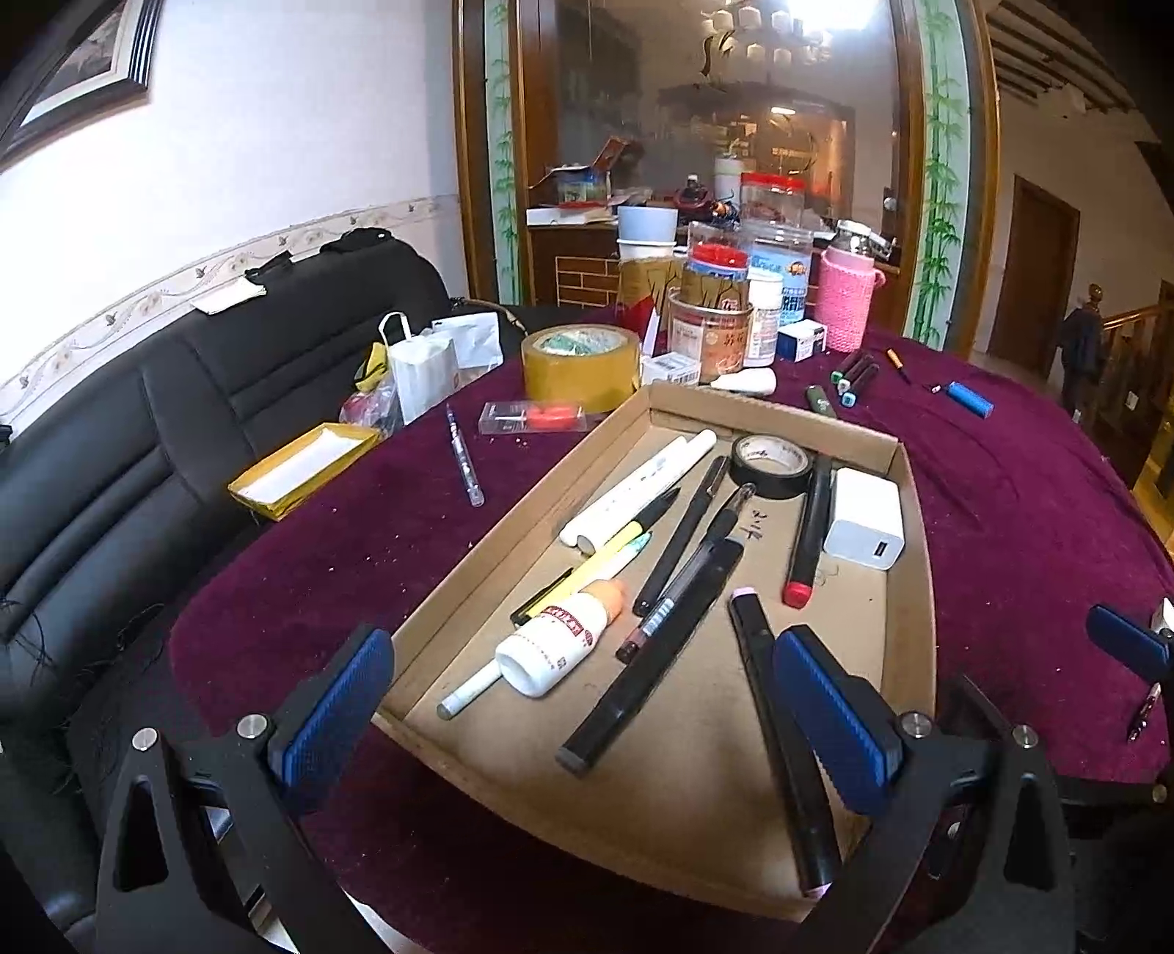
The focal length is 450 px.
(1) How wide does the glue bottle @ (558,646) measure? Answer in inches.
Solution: Edge to edge, the glue bottle @ (558,646) spans 1.1 inches.
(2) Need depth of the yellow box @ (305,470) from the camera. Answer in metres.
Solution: The yellow box @ (305,470) appears at a camera distance of 0.798 metres.
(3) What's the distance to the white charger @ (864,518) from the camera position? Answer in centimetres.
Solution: Relative to the camera, the white charger @ (864,518) sits at a depth of 22.0 centimetres.
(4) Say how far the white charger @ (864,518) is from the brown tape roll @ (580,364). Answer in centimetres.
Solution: The distance separating the white charger @ (864,518) and the brown tape roll @ (580,364) is roughly 24.5 centimetres.
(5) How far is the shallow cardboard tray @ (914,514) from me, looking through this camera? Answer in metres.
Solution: In camera coordinates, the shallow cardboard tray @ (914,514) has a depth of 0.210 metres.
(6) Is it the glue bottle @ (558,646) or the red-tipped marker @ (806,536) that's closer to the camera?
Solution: In the comparison between the glue bottle @ (558,646) and the red-tipped marker @ (806,536), the closer to the camera is the glue bottle.
